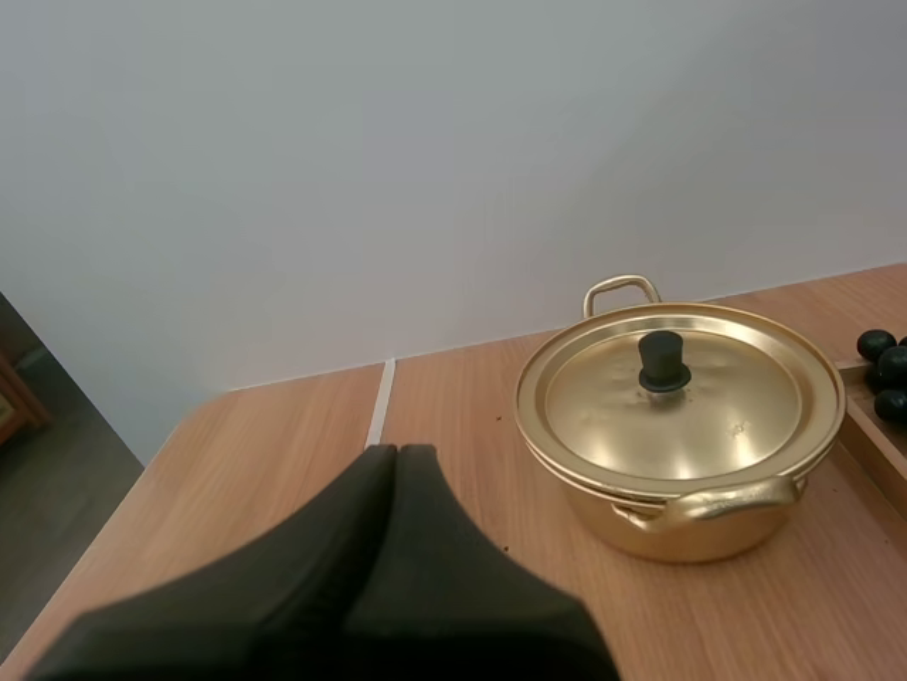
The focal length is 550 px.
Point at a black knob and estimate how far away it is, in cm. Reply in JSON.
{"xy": [666, 375], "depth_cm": 29.6}
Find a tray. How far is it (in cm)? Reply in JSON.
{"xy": [876, 443], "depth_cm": 29.9}
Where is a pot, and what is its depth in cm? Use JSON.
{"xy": [682, 419], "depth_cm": 27.8}
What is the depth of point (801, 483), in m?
0.25
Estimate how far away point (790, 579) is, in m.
0.27
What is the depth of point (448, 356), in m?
0.53
